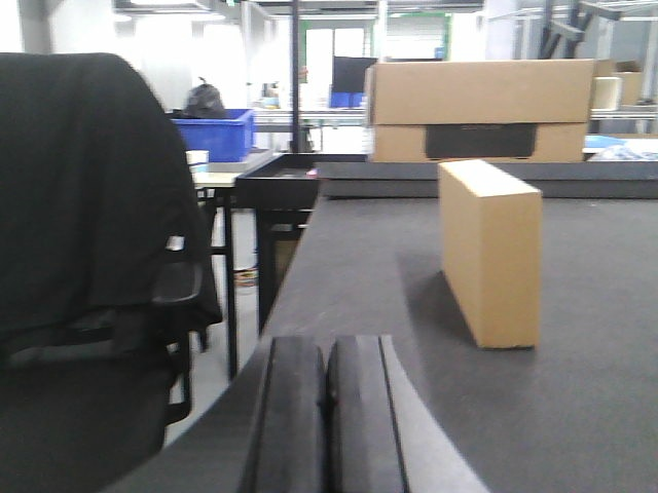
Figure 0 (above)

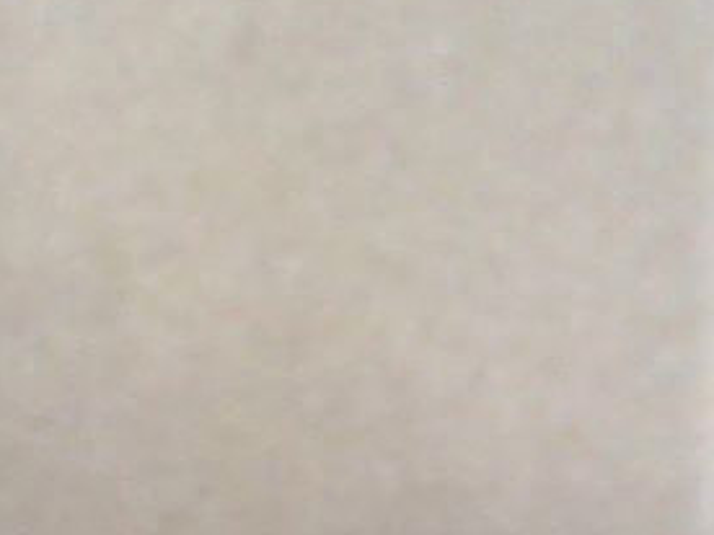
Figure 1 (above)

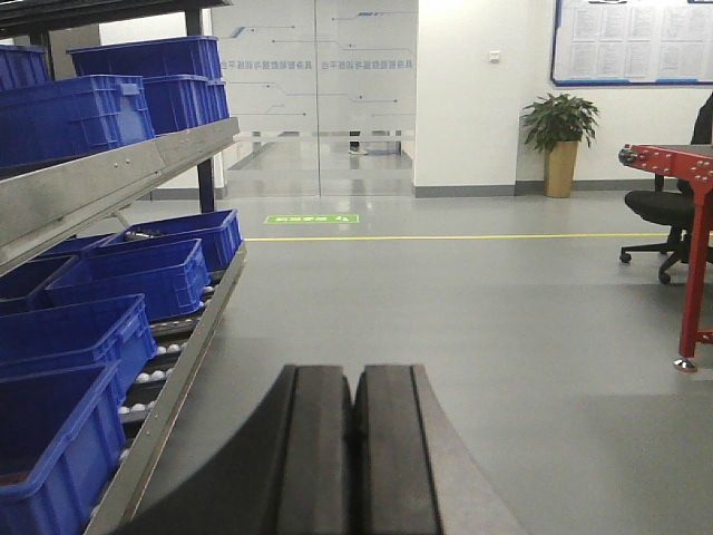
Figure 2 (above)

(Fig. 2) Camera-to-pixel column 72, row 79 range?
~1.046 m.
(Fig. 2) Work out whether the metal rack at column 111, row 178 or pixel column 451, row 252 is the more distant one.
Pixel column 451, row 252.
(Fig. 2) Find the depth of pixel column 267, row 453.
~0.088 m.
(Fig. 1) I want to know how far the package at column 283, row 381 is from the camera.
~0.073 m.
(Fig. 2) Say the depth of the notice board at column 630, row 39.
~5.206 m.
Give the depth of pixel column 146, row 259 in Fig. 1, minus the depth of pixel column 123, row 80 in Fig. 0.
-1.031 m.
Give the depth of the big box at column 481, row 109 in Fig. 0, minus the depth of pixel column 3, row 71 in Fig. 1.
1.071 m.
